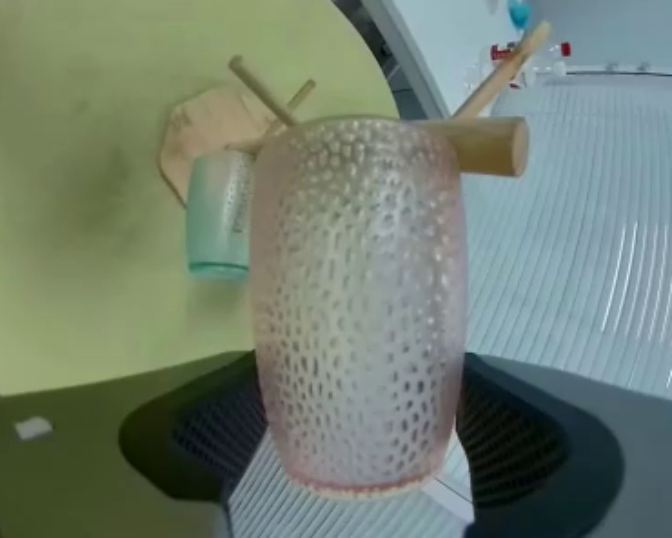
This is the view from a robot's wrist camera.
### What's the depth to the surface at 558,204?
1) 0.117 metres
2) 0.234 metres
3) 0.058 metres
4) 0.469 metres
4)

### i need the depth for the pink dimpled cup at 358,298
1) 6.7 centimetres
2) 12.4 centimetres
1)

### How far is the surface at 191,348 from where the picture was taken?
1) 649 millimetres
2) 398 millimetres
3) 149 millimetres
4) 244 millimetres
2)

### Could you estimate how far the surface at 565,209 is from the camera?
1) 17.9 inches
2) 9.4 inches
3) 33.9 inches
1)

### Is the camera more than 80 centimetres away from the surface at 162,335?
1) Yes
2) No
2)

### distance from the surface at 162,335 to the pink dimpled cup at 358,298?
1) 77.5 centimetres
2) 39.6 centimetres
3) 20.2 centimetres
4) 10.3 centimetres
2)

